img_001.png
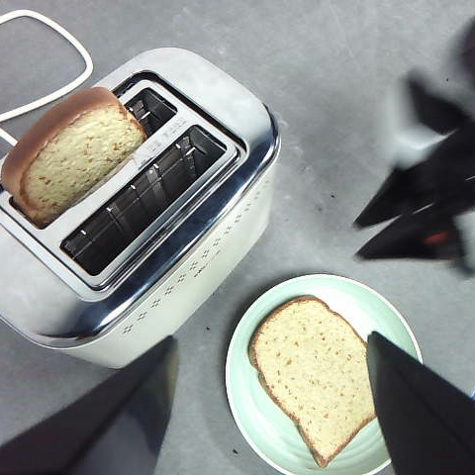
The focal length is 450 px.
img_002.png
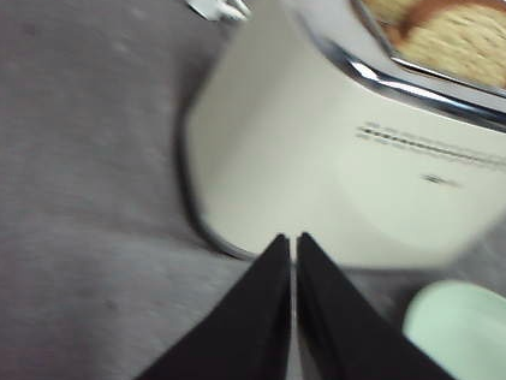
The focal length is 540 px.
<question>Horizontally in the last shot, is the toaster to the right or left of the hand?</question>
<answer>right</answer>
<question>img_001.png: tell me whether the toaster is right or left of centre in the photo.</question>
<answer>left</answer>
